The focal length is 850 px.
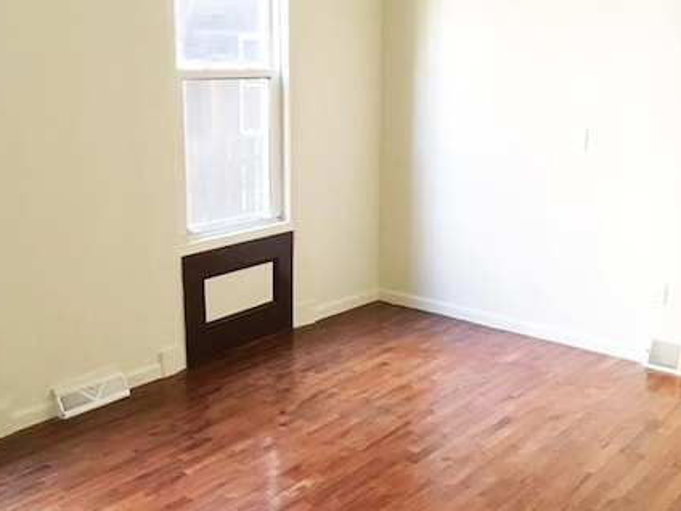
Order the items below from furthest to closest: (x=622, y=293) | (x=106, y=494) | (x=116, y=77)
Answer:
1. (x=622, y=293)
2. (x=116, y=77)
3. (x=106, y=494)

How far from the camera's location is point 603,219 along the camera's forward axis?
4453 mm

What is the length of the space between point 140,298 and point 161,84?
101 cm

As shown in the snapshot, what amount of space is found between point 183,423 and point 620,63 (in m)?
2.74

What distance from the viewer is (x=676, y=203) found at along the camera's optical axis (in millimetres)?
4180

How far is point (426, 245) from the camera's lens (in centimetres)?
522

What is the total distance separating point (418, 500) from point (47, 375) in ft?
5.65

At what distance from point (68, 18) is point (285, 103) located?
1.38 m

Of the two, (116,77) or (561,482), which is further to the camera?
(116,77)

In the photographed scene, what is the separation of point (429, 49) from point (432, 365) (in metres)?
1.89

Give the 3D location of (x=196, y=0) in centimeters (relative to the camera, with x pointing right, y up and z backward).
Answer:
(-70, 124, -411)

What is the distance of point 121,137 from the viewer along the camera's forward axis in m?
3.79

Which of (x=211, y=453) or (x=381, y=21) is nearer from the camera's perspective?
(x=211, y=453)

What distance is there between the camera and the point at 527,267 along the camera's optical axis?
480 centimetres

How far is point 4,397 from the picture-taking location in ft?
11.5

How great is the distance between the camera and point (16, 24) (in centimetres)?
333

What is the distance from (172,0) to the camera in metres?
3.89

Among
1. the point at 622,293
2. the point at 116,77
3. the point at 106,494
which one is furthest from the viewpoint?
the point at 622,293

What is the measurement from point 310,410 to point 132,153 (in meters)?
1.42

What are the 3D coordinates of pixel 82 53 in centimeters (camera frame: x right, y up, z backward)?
(-109, 85, -358)

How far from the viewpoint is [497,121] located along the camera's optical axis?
4755 millimetres

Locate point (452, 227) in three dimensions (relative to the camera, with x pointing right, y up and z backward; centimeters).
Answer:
(67, 17, -508)

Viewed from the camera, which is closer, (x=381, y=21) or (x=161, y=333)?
(x=161, y=333)
